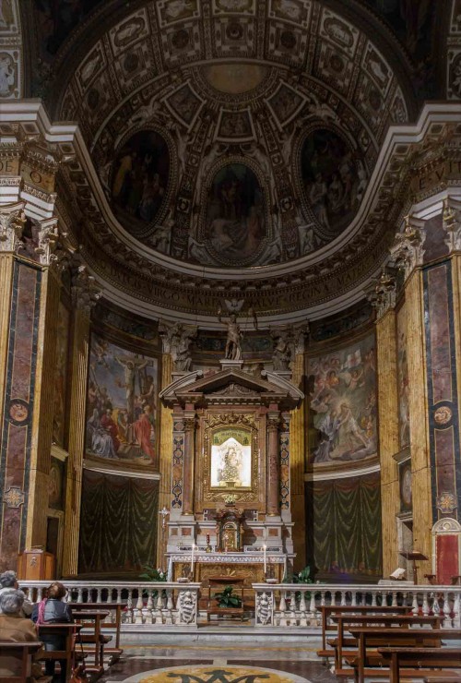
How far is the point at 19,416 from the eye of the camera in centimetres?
1583

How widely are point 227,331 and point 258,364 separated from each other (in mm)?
1434

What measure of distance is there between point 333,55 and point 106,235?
7.85m

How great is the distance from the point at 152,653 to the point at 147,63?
16.0 metres

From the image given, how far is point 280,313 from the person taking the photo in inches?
967

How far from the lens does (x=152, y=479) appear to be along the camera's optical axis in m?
22.3

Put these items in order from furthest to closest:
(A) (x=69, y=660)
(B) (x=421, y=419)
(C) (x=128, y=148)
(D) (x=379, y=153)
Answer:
(C) (x=128, y=148)
(D) (x=379, y=153)
(B) (x=421, y=419)
(A) (x=69, y=660)

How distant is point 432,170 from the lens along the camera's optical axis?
1728 centimetres

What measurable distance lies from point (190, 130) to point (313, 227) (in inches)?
196

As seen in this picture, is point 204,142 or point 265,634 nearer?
point 265,634

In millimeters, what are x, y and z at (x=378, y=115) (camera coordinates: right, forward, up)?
(3938, 20359, 5999)

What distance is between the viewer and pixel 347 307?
22609 millimetres

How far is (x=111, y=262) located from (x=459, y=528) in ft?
40.7

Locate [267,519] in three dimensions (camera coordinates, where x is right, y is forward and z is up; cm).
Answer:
(92, 1883, -437)

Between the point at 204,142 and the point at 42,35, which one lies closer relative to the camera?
the point at 42,35

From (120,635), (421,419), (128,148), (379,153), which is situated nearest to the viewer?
(120,635)

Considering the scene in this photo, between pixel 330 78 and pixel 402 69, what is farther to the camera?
pixel 330 78

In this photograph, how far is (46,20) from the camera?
58.5 feet

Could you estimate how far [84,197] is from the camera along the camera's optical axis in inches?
771

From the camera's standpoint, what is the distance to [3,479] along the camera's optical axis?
15422mm

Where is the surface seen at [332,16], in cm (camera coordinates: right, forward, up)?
(256, 1925, 818)

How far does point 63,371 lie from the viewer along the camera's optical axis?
1916 cm

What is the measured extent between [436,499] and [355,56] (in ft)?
37.6
